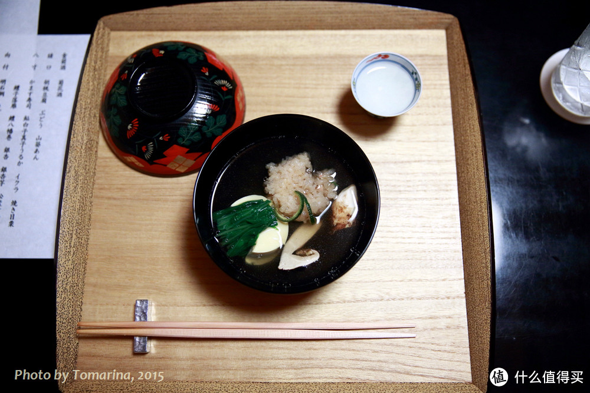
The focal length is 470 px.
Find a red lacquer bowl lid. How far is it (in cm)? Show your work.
Position in the image: (170, 107)
Opposite edges: (108, 145), (232, 69)
Size in pixels = √((232 - 108)² + (145 - 69)²) = 145 px
True size ≈ 10.4 cm
Depth = focal length × true size / size in pixels = 470 × 10.4 / 145 = 33.7 cm
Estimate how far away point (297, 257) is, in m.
0.332
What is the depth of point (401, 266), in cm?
35.1
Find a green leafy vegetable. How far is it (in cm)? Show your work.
Position in the image: (243, 225)
Opposite edges: (219, 243), (270, 204)
Size in pixels = √((270 - 219)² + (243 - 204)²) = 64 px
True size ≈ 4.5 cm
Depth = focal length × true size / size in pixels = 470 × 4.5 / 64 = 33.0 cm
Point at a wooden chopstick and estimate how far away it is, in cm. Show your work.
Position in the image: (247, 332)
Opposite edges: (79, 332), (415, 334)
Size in pixels = √((415 - 79)² + (334 - 332)²) = 336 px
True size ≈ 24.2 cm
Depth = focal length × true size / size in pixels = 470 × 24.2 / 336 = 33.9 cm
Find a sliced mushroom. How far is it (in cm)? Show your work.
Position in the image: (297, 245)
Opposite edges: (285, 270), (320, 221)
Size in pixels = √((320 - 285)² + (270 - 221)²) = 60 px
True size ≈ 4.3 cm
Depth = focal length × true size / size in pixels = 470 × 4.3 / 60 = 33.7 cm
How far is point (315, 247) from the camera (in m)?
0.336
